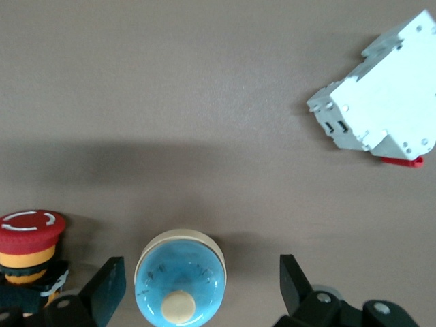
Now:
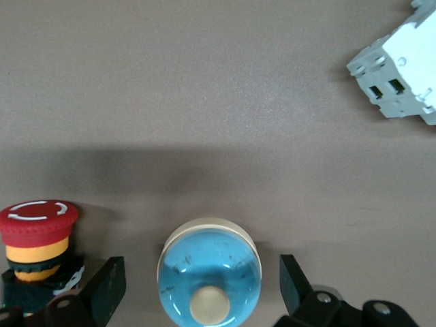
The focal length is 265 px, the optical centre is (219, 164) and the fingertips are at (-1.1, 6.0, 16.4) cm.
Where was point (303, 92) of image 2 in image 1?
[269, 123]
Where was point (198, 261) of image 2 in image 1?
[170, 268]
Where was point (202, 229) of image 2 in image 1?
[176, 240]
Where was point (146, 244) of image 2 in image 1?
[126, 250]
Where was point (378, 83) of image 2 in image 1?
[330, 121]
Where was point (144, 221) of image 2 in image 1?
[125, 231]
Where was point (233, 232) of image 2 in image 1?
[202, 243]
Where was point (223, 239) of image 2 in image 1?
[193, 249]
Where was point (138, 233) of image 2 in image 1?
[119, 241]
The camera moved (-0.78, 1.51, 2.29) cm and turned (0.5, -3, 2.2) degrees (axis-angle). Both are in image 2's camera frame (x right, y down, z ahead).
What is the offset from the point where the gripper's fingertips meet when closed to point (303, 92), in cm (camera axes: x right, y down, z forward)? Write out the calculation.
Match in image 1: (269, 123)
Lens distortion: small
Corrected for the turn = (269, 123) rotated by (-0.5, 3, -2.2) degrees = (282, 123)
Shift in y = 123 − 92 = 31 px
Pixels from centre = 123 − 164 = -41 px
Depth = (focal length × move down − pixels from centre × move ahead) / shift = (265 × 1.51 − (-41) × 2.29) / 31 = (400.15 − (-93.89)) / 31 = 494.04 / 31 = 15.9 cm
Right of the camera = (x − centre x) × depth / focal length = (303 − 219) × 15.9 / 265 = 5.0 cm
Down from the camera = (y − centre y) × depth / focal length = (92 − 164) × 15.9 / 265 = -4.3 cm
Offset = (right, down, depth) − fingertips = (5.0, -4.3, 15.9) − (-1.1, 6.0, 16.4) = (6.1, -10.3, -0.5) cm
Is that point where the fingertips would close? no
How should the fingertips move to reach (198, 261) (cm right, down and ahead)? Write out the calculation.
Match in image 1: (170, 268)
Lens distortion: small
Corrected for the turn = (170, 268) rotated by (-0.5, 3, -2.2) degrees = (188, 271)
Shift in x = 188 − 198 = -10 px
Pixels from centre = 188 − 219 = -31 px
Depth = (focal length × move right − pixels from centre × move ahead) / shift = (265 × (-0.78) − (-31) × 2.29) / (-10) = (-206.7 − (-70.99)) / (-10) = -135.71 / (-10) = 13.6 cm
Right of the camera = (x − centre x) × depth / focal length = (198 − 219) × 13.6 / 265 = -1.1 cm
Down from the camera = (y − centre y) × depth / focal length = (261 − 164) × 13.6 / 265 = 5.0 cm
Offset = (right, down, depth) − fingertips = (-1.1, 5.0, 13.6) − (-1.1, 6.0, 16.4) = (0.0, -1.0, -2.8) cm
Is that point where the fingertips would close? maybe
